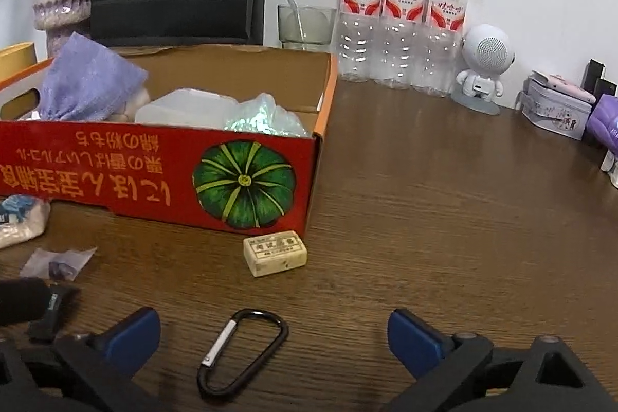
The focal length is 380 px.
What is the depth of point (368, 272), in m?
0.218
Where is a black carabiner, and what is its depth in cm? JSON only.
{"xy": [241, 352], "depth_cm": 17.2}
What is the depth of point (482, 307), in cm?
19.7
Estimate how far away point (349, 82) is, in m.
0.542
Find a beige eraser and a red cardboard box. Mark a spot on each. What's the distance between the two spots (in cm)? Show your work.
Beige eraser: at (275, 253), depth ≈ 21.0 cm
Red cardboard box: at (121, 175), depth ≈ 22.4 cm
Gap across the image ≈ 10.7 cm
Depth gap = 22.4 - 21.0 = 1.4 cm
Distance = √(gap across the image² + depth gap²) = √(10.7² + 1.4²) = 10.8 cm
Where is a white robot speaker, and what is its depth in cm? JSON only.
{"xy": [483, 67], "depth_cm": 47.1}
